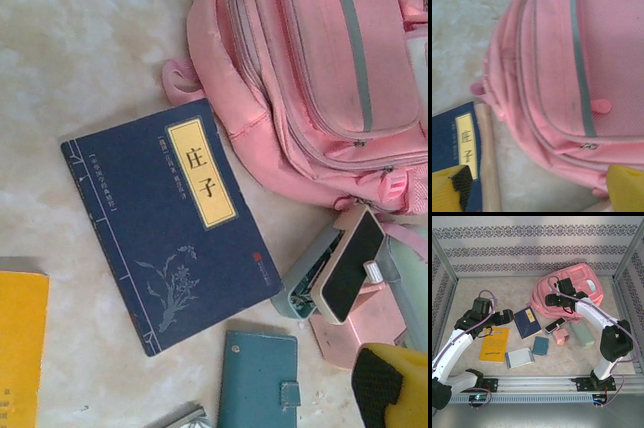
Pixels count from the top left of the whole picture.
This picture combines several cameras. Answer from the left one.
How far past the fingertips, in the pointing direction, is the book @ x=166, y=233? 20 cm more.
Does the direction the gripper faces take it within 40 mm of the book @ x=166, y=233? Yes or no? no
